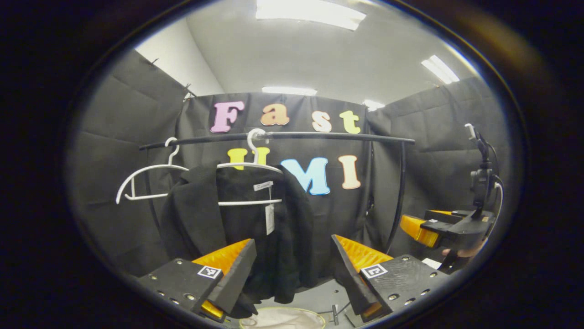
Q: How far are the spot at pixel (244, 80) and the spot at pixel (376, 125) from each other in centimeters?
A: Roughly 293.5 centimetres.
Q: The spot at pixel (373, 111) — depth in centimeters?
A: Roughly 93.7 centimetres.
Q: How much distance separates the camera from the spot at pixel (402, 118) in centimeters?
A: Roughly 82.5 centimetres.
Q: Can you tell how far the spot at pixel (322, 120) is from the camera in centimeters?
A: Roughly 109.1 centimetres.
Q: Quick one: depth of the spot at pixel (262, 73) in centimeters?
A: Roughly 237.9 centimetres.
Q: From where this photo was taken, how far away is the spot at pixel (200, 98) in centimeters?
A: Roughly 110.9 centimetres.
